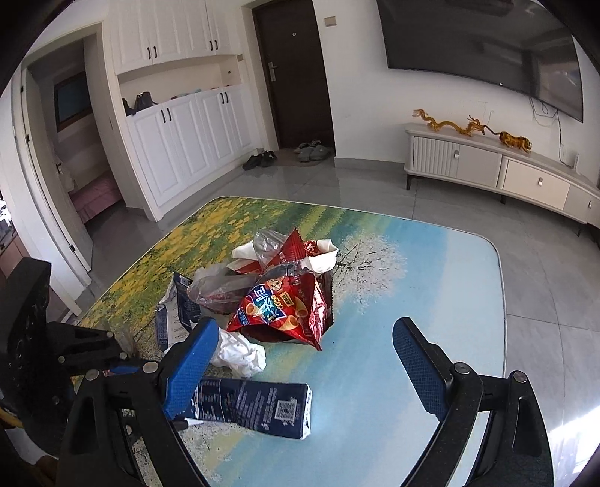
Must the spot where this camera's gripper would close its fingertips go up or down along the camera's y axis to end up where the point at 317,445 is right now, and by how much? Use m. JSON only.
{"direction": "down", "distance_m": 0.111}

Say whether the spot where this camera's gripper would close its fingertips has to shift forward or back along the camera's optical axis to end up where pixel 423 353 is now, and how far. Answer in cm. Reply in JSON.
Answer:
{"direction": "back", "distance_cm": 5.0}

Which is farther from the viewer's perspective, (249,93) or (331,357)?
(249,93)

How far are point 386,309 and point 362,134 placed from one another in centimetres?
169.2

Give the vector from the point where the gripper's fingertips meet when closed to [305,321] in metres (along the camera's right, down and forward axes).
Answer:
(-0.001, 0.016, 0.049)

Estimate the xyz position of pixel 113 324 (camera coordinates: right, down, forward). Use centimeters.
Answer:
(-29.8, 10.8, 25.4)

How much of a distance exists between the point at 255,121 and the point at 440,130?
202.3cm

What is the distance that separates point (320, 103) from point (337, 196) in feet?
4.499

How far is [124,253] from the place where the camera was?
4.596ft

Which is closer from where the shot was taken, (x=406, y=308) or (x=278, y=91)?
(x=406, y=308)

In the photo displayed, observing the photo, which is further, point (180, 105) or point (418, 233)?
point (180, 105)

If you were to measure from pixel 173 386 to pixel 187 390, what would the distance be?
0.011m

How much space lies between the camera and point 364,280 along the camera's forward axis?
0.258m

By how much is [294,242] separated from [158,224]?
1.910 metres

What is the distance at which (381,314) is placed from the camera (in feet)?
0.722

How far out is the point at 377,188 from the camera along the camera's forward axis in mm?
1454

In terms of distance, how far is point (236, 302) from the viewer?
201 millimetres

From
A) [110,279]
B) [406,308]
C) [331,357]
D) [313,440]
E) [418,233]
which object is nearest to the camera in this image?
[313,440]

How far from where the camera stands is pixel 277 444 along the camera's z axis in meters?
0.138

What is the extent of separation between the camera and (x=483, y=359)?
153 mm

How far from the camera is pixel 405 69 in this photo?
1.023m

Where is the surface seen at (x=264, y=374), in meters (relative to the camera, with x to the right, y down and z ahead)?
(-0.037, 0.109, 0.190)

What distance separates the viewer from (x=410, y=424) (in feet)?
0.435

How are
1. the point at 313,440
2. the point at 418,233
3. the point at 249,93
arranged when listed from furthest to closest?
the point at 249,93
the point at 418,233
the point at 313,440

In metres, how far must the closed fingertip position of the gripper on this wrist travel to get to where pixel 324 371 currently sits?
0.087

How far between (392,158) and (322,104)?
1.086m

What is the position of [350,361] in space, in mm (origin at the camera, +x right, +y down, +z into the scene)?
(40, 95, 189)
